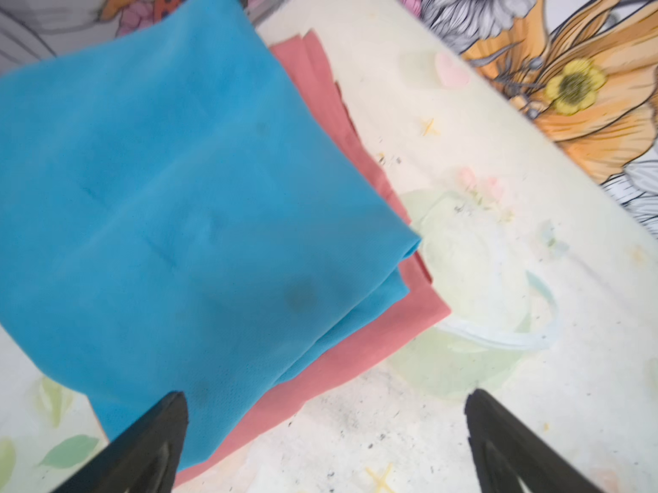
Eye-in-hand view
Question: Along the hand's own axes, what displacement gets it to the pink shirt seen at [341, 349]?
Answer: Right: 1.0 cm, down: 4.8 cm and forward: 7.3 cm.

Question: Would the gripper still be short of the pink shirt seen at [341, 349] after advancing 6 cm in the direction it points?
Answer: Yes.

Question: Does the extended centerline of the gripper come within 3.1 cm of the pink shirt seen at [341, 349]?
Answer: No.

